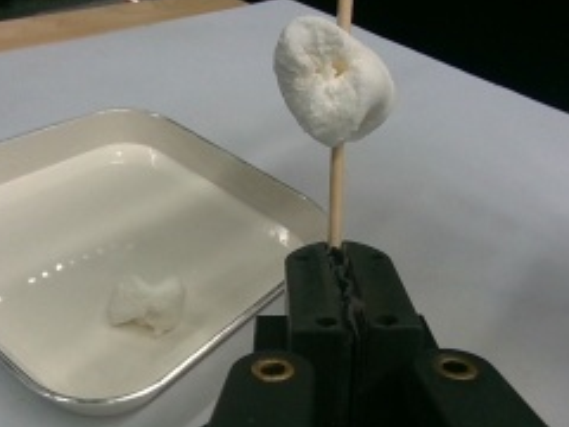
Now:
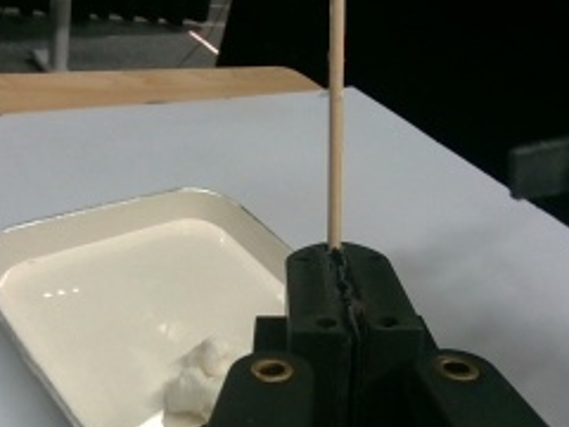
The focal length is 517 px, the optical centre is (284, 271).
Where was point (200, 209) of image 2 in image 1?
[123, 131]
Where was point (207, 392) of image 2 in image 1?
[145, 302]
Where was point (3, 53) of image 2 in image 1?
out of view
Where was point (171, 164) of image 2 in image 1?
[91, 96]
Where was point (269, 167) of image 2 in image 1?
[200, 84]
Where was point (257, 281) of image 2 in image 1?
[198, 194]
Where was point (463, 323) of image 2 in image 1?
[429, 203]
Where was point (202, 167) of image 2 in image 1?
[126, 94]
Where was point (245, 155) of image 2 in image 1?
[172, 76]
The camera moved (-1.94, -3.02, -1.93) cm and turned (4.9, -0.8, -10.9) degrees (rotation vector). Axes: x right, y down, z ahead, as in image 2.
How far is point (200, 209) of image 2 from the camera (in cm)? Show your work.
In image 1: (123, 131)
Lens distortion: small
Without the rotation = (123, 131) rotated by (-4.9, 0.8, 10.9) degrees = (159, 151)
Parallax in y = 151 - 209 = -58 px
Pixels from centre = 151 - 271 = -120 px
Depth = (focal length × move down - pixels from centre × move ahead) / parallax = (517 × (-3.02) - (-120) × (-1.93)) / (-58) = (-1561.34 - 231.6) / (-58) = -1792.94 / (-58) = 30.9 cm
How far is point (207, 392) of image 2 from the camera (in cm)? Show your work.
In image 1: (145, 302)
Lens distortion: small
Without the rotation = (145, 302) rotated by (-4.9, 0.8, 10.9) degrees = (144, 320)
Parallax in y = 320 - 392 = -72 px
Pixels from centre = 320 - 271 = 49 px
Depth = (focal length × move down - pixels from centre × move ahead) / parallax = (517 × (-3.02) - 49 × (-1.93)) / (-72) = (-1561.34 - (-94.57)) / (-72) = -1466.77 / (-72) = 20.4 cm
